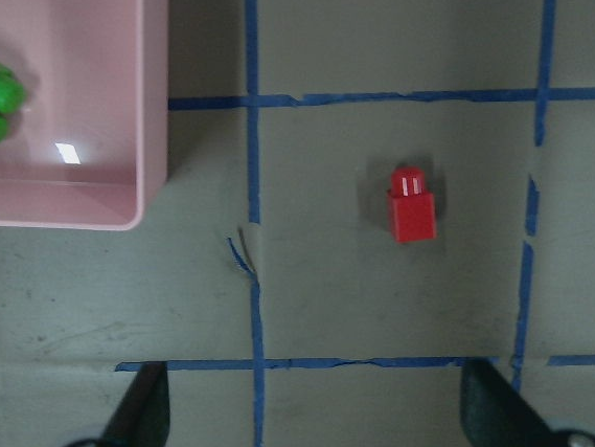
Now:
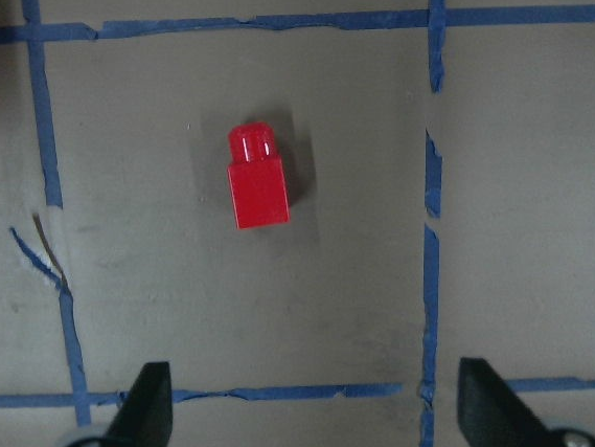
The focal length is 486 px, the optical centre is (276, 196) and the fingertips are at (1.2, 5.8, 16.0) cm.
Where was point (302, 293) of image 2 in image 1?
[430, 289]
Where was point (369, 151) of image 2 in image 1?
[487, 187]
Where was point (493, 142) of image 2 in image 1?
[577, 183]
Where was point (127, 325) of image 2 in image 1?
[298, 309]
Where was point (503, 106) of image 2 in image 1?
[586, 157]
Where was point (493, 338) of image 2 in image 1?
[568, 324]
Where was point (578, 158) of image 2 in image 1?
out of view
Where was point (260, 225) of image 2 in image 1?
[414, 241]
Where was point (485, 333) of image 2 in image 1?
[562, 320]
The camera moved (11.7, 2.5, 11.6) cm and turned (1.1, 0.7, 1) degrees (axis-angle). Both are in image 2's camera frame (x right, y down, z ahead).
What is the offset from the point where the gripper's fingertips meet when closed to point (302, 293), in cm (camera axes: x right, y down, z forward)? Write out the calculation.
Match in image 1: (430, 289)
Lens distortion: small
With the camera's turn undone = (430, 289) rotated by (-1.1, -0.7, -1) degrees = (426, 296)
Disparity in x = 426 - 302 = 124 px
Pixels from centre = 426 - 276 = 150 px
Depth = (focal length * move right - pixels from centre * move ahead) / disparity = (486 * 11.7 - 150 * 11.6) / 124 = (5686.2 - 1740) / 124 = 3946.2 / 124 = 31.8 cm
Right of the camera = (x - centre x) * depth / focal length = (302 - 276) * 31.8 / 486 = 1.7 cm
Down from the camera = (y - centre y) * depth / focal length = (293 - 196) * 31.8 / 486 = 6.3 cm
From the fingertips = (right, down, depth) - fingertips = (1.7, 6.3, 31.8) - (1.2, 5.8, 16.0) = (0.5, 0.5, 15.8) cm
Between the fingers? no
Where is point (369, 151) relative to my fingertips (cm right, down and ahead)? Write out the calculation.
Match in image 1: (487, 187)
Lens distortion: small
With the camera's turn undone = (487, 187) rotated by (-1.1, -0.7, -1) degrees = (480, 193)
Disparity in x = 480 - 369 = 111 px
Pixels from centre = 480 - 276 = 204 px
Depth = (focal length * move right - pixels from centre * move ahead) / disparity = (486 * 11.7 - 204 * 11.6) / 111 = (5686.2 - 2366.4) / 111 = 3319.8 / 111 = 29.9 cm
Right of the camera = (x - centre x) * depth / focal length = (369 - 276) * 29.9 / 486 = 5.7 cm
Down from the camera = (y - centre y) * depth / focal length = (151 - 196) * 29.9 / 486 = -2.8 cm
From the fingertips = (right, down, depth) - fingertips = (5.7, -2.8, 29.9) - (1.2, 5.8, 16.0) = (4.5, -8.6, 13.9) cm
Between the fingers? no
